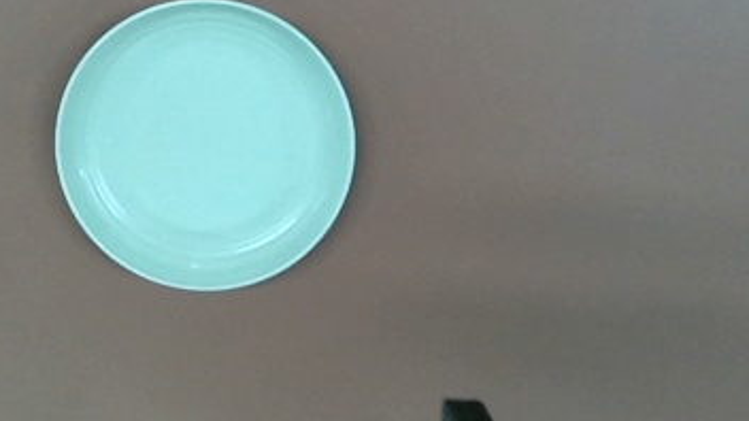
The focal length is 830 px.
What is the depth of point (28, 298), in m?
0.59
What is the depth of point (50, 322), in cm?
59.4
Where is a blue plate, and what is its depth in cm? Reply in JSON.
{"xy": [205, 126], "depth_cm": 56.3}
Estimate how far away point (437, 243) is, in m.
0.58
